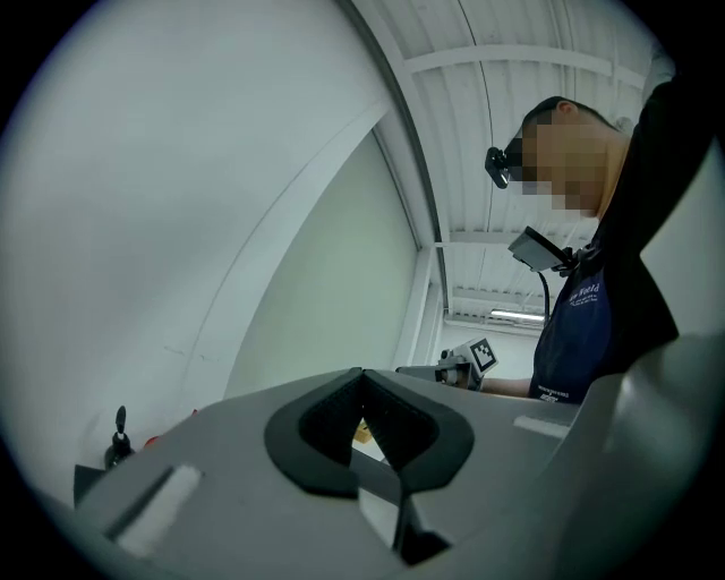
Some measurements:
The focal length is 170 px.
is pixel x=280, y=339 further away than 0.8 ft from cam
A) Yes
B) No
=> A) Yes
How do pixel x=443, y=245 and pixel x=403, y=213 compare, which is closer to the camera?
A) pixel x=403, y=213
B) pixel x=443, y=245
=> A) pixel x=403, y=213
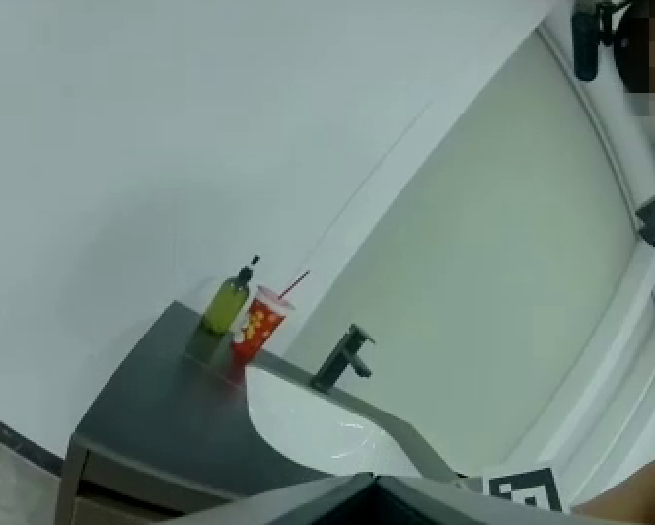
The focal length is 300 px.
is pixel x=391, y=381 further away than 5.6 ft from cam
A) No
B) Yes
=> A) No
How do pixel x=474, y=407 and pixel x=636, y=368 compare, which is closer to the camera?
A) pixel x=636, y=368
B) pixel x=474, y=407
=> B) pixel x=474, y=407
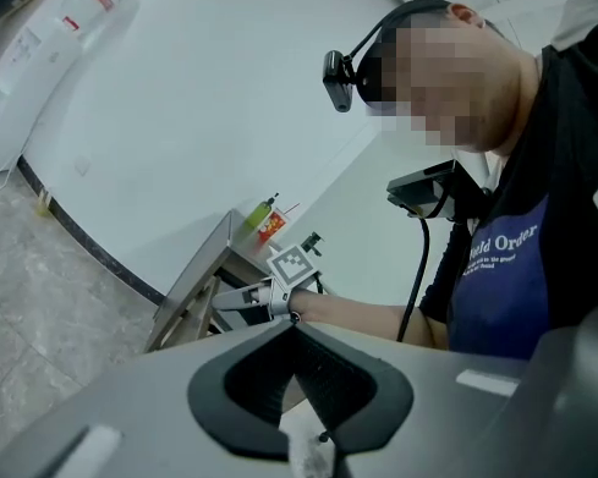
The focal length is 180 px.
is pixel x=231, y=256 further away than 0.6 ft from cam
A) Yes
B) No
=> A) Yes
How do pixel x=358, y=323 and pixel x=126, y=172 compare, which is closer to the camera?
A) pixel x=358, y=323
B) pixel x=126, y=172
=> A) pixel x=358, y=323
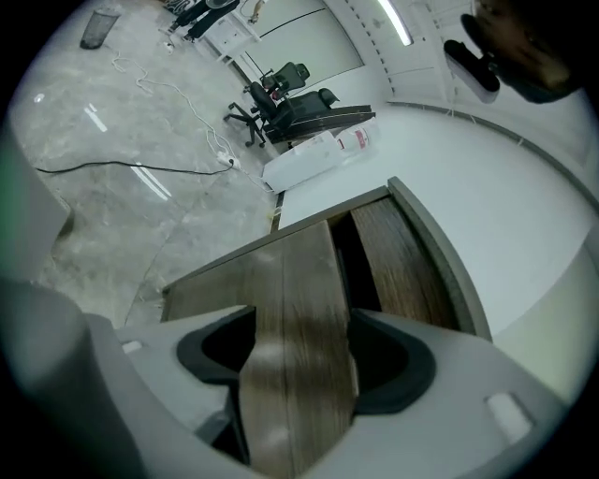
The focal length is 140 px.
is pixel x=302, y=308 further away than 0.2 ft from cam
A) Yes
B) No
=> A) Yes
How do pixel x=313, y=261 and pixel x=301, y=124 compare, which is closer to the camera?
A) pixel x=313, y=261
B) pixel x=301, y=124
=> A) pixel x=313, y=261
